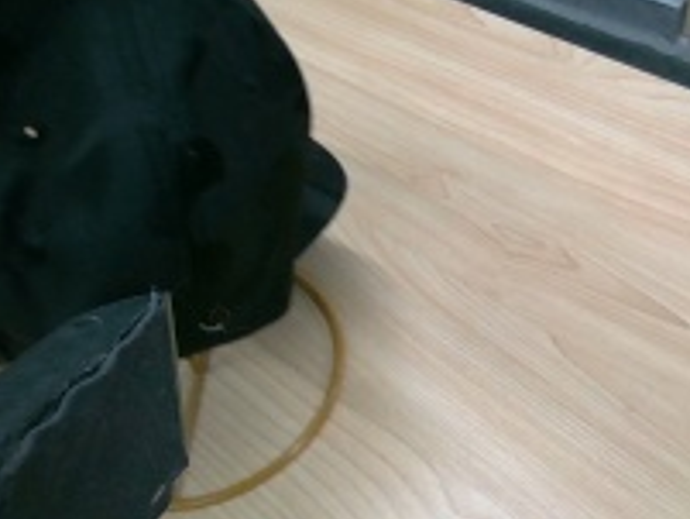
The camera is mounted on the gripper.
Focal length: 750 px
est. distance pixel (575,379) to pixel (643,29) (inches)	55.9
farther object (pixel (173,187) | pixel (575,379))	pixel (575,379)
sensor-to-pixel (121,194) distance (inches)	9.1
